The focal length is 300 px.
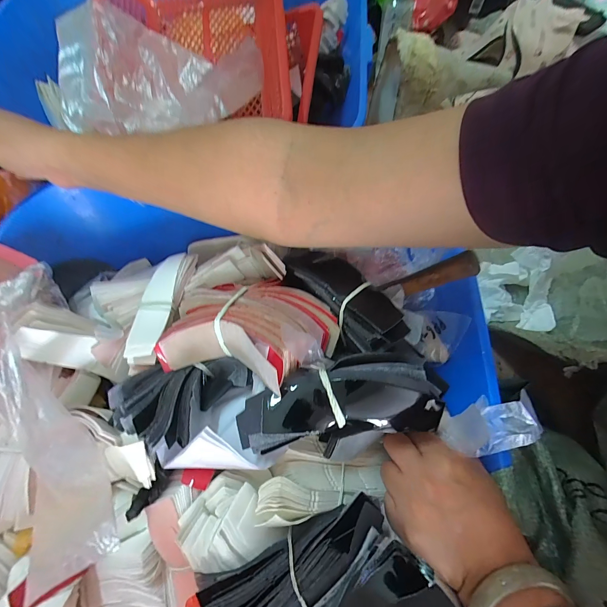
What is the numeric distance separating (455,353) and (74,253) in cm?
49.3

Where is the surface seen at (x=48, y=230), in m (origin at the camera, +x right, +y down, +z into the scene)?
(-0.318, -0.090, 0.376)

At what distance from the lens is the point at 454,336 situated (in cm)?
30.6

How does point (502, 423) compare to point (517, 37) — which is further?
point (517, 37)

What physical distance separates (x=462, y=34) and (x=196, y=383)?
0.915 metres

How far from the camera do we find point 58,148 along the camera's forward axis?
280 mm

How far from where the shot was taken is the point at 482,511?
210mm

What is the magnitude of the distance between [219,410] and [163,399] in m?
0.064

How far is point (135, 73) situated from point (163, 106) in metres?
0.054

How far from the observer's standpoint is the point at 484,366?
0.280 metres

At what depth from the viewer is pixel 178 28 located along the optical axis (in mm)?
435

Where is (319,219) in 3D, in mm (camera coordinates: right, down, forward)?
(13, -65, 233)

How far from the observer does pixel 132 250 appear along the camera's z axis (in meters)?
0.434

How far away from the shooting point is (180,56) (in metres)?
0.377

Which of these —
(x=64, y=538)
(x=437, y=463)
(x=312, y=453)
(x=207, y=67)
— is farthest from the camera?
(x=207, y=67)

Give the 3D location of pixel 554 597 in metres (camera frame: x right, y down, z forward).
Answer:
(0.160, 0.187, 0.180)

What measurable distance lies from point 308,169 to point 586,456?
1.283ft

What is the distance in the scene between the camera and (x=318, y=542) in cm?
21.3

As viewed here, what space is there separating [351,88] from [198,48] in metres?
0.233

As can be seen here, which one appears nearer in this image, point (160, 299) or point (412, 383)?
point (412, 383)

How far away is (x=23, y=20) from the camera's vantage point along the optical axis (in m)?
0.510

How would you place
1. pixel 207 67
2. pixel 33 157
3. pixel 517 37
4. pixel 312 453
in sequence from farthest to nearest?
1. pixel 517 37
2. pixel 207 67
3. pixel 33 157
4. pixel 312 453

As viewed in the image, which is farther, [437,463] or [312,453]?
[312,453]
